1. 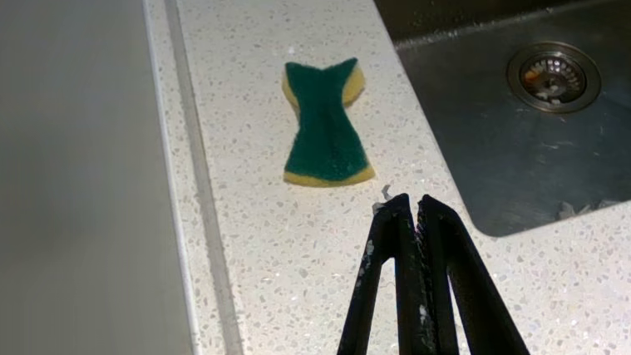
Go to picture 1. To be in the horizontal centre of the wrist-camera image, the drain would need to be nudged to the left.
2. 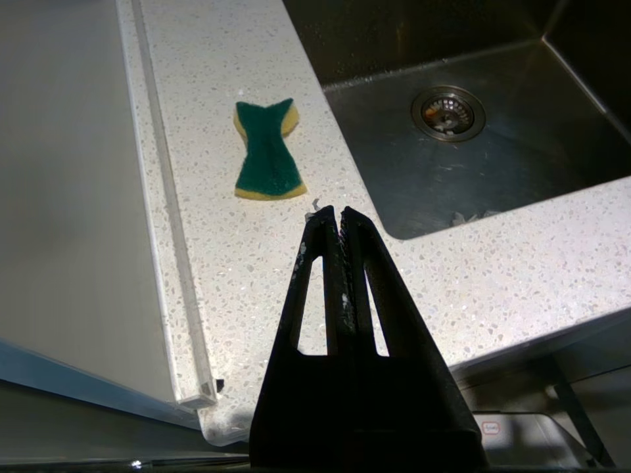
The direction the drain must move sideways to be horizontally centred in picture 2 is left.
